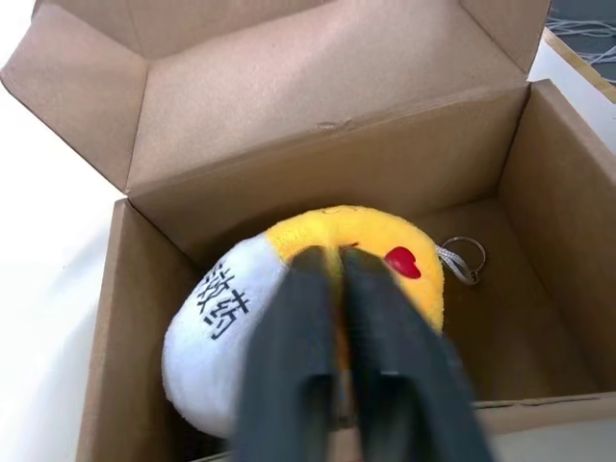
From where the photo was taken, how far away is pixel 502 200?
16.6 centimetres

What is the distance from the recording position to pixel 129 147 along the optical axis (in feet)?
0.508

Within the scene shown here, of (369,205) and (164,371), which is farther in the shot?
(369,205)

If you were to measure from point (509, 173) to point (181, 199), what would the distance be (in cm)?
13.2

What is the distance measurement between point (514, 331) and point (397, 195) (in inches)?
2.73

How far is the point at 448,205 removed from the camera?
0.172 metres

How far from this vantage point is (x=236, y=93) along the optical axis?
16.0 cm

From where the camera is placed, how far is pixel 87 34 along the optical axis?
0.168 meters

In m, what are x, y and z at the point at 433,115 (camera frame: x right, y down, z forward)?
(0.044, -0.041, 0.131)

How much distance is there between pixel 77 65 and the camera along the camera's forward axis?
152mm

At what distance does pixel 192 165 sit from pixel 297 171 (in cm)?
3.9

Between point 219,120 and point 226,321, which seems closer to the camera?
point 226,321

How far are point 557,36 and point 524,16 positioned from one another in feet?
0.386

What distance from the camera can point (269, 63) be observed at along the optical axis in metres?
0.166

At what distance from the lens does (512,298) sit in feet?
0.486

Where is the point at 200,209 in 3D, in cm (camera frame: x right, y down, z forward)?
(-4.2, -0.9, 14.9)

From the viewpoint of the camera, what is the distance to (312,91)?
147mm

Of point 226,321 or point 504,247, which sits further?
point 504,247

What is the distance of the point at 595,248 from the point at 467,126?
0.058 metres

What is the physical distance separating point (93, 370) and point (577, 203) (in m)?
0.153

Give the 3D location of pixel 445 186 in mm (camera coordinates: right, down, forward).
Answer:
(59, -19, 161)
